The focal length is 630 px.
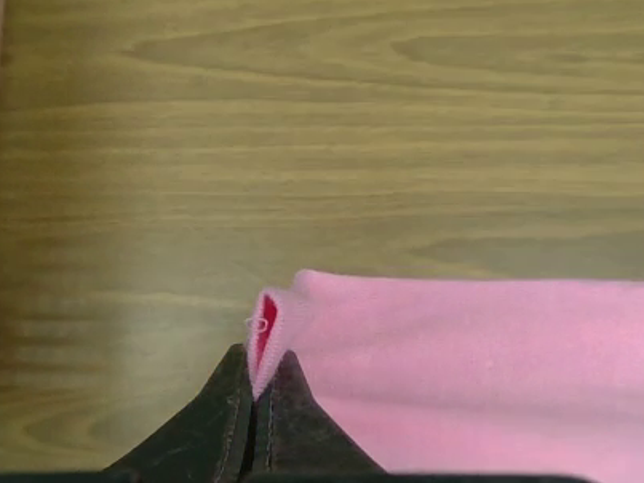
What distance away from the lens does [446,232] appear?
280 millimetres

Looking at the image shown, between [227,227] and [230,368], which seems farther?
[227,227]

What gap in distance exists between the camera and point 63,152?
0.272 m

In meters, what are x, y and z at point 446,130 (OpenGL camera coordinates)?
(0.055, 0.049, -0.288)

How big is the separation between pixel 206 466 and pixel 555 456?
22.0cm

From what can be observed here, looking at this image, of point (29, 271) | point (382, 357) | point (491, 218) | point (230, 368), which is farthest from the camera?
point (491, 218)

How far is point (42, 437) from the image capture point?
9.87 inches

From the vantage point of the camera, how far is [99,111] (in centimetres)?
27.6

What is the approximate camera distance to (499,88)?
0.293 meters

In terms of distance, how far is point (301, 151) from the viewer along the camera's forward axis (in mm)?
281

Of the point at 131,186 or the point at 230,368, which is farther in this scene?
the point at 131,186

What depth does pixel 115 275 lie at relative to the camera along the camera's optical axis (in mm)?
265

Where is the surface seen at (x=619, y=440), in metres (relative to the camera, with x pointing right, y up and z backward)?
(0.125, -0.084, -0.262)

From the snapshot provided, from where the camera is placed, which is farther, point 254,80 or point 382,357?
point 254,80

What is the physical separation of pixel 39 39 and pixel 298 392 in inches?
9.49

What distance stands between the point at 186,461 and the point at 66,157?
0.225 metres

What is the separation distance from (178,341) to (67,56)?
13.7 centimetres

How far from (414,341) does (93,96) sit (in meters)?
0.175

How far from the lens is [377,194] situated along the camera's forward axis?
280mm

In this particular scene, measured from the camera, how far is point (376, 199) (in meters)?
0.280

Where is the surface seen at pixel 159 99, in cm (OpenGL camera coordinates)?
(-7.3, 6.2, -28.0)

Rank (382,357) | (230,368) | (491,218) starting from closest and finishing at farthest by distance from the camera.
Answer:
1. (230,368)
2. (382,357)
3. (491,218)

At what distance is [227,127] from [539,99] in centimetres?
14.2
